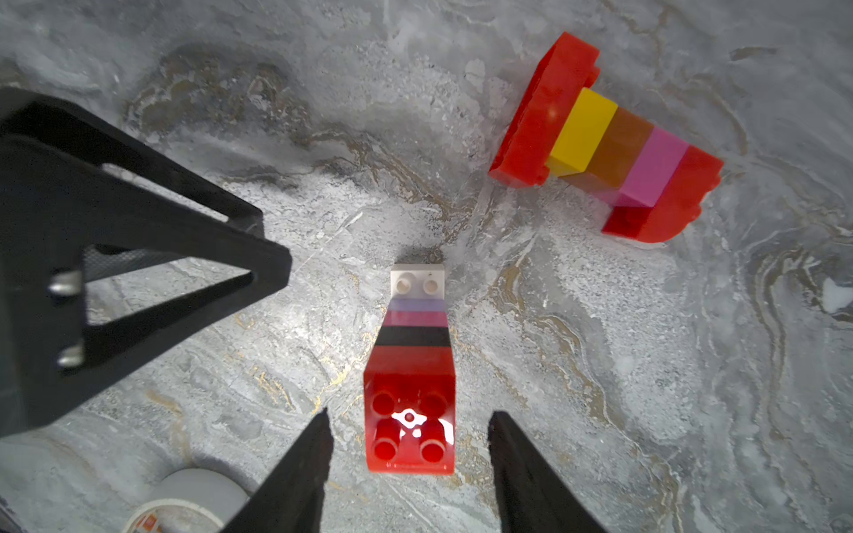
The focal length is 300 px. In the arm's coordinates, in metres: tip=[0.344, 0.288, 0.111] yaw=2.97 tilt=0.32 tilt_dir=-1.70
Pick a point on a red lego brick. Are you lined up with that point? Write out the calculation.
Red lego brick: at (410, 374)
Where the gripper would land: (416, 414)
Error right in the picture ≈ -0.002 m
Error up in the picture ≈ 0.014 m
Picture right, in the arm's axes = (cos(yaw), sin(yaw)) = (cos(2.97), sin(2.97)) = (-0.985, 0.171)
Picture up, in the arm's axes = (-sin(yaw), cos(yaw)) = (-0.171, -0.985)
Move = error right × picture right + error up × picture up = -0.002 × (-0.985, 0.171) + 0.014 × (-0.171, -0.985) = (0.000, -0.014) m
Goal = tip + move = (0.344, 0.288) + (0.000, -0.014) = (0.344, 0.274) m
Length of the move = √(0.000² + (-0.014)²) = 0.014 m
Lined up (within 0.02 m)? 0.014 < 0.02, so yes
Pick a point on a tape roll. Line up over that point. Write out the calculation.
Tape roll: at (197, 489)
Where the gripper would land: (416, 414)
Error right in the picture ≈ -0.155 m
Error up in the picture ≈ -0.116 m
Picture right, in the arm's axes = (cos(yaw), sin(yaw)) = (cos(2.97), sin(2.97)) = (-0.985, 0.171)
Picture up, in the arm's axes = (-sin(yaw), cos(yaw)) = (-0.171, -0.985)
Move = error right × picture right + error up × picture up = -0.155 × (-0.985, 0.171) + (-0.116) × (-0.171, -0.985) = (0.173, 0.088) m
Goal = tip + move = (0.344, 0.288) + (0.173, 0.088) = (0.517, 0.376) m
Length of the move = √(0.173² + 0.088²) = 0.194 m
Lined up to begin with (within 0.02 m)? 0.194 ≥ 0.02, so no
